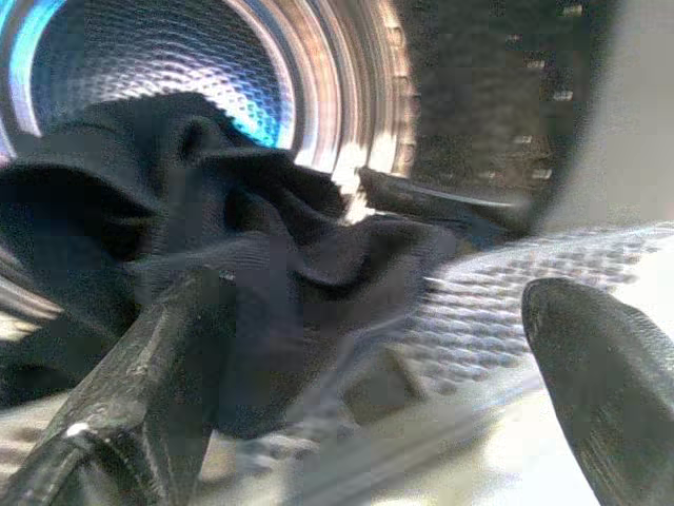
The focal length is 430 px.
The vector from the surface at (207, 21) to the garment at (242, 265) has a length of 55 cm.
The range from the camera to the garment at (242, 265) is 11 cm.
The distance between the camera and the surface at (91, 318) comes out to 10 cm.
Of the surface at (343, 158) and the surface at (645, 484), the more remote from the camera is the surface at (343, 158).
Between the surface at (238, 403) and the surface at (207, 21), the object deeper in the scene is the surface at (207, 21).
